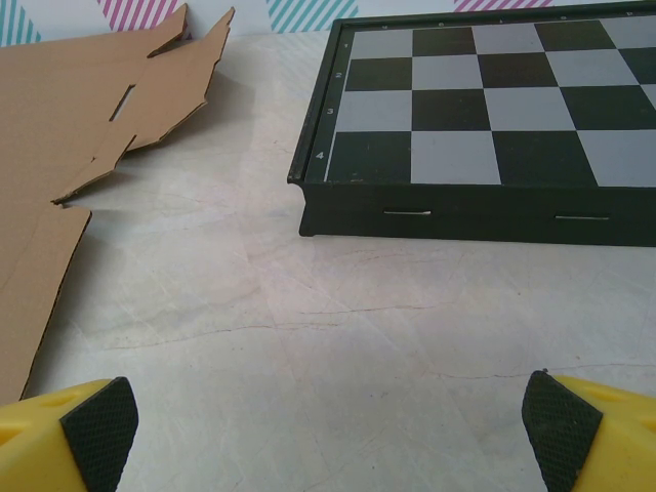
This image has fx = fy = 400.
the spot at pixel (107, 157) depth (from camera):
11.5 inches
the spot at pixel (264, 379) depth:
6.9 inches
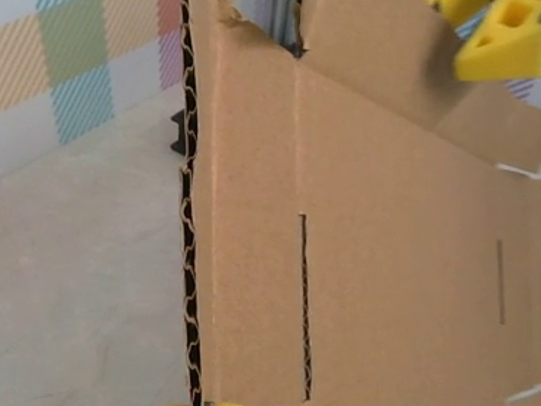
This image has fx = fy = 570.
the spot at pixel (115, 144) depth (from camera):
26.5 inches
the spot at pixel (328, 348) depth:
7.6 inches
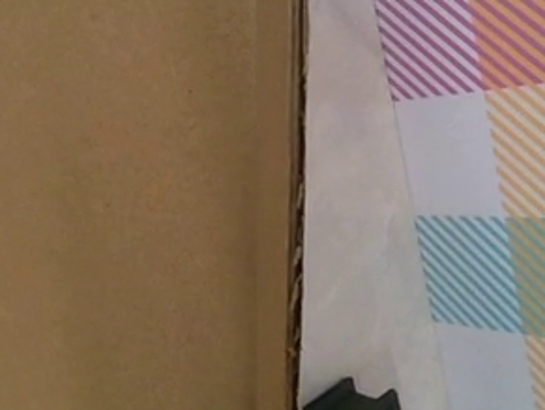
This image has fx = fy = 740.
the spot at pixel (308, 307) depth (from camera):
19.3 inches
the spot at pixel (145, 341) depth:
5.7 inches
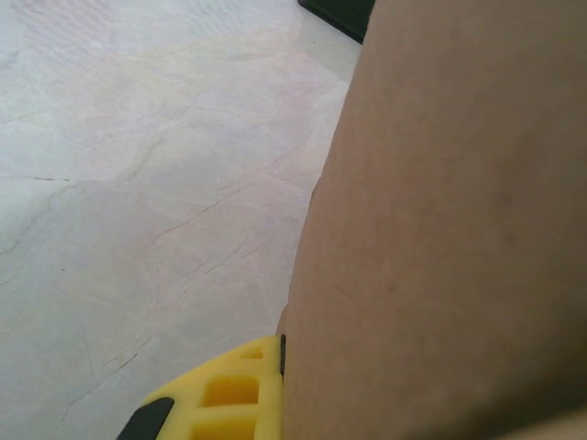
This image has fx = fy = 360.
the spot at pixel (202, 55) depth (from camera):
11.8 inches
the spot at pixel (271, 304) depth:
6.6 inches
